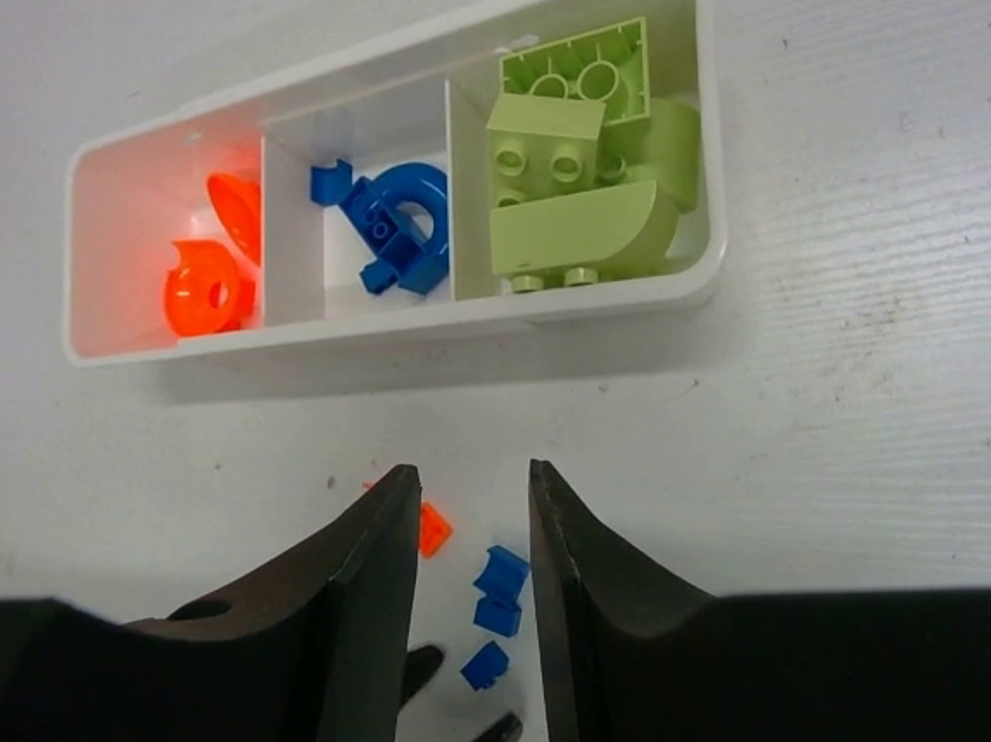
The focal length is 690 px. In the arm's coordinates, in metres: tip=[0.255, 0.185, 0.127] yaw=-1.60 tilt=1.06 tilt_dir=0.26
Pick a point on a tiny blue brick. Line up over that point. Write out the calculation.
Tiny blue brick: at (487, 665)
Going straight down, the gripper lands at: (620, 474)
Error right in the picture ≈ -0.052 m
Error up in the picture ≈ -0.071 m
Picture right, in the arm's axes = (cos(yaw), sin(yaw)) = (cos(-1.60), sin(-1.60)) = (-0.029, -1.000)
Picture up, in the arm's axes = (-sin(yaw), cos(yaw)) = (1.000, -0.029)
Move = error right · picture right + error up · picture up = -0.052 · (-0.029, -1.000) + (-0.071) · (1.000, -0.029) = (-0.069, 0.054) m
Target = tip + move = (0.255, 0.185) + (-0.069, 0.054) = (0.186, 0.239) m
Length of the move = √((-0.069)² + 0.054²) = 0.088 m
Already lined up (within 0.02 m)? 0.088 ≥ 0.02, so no
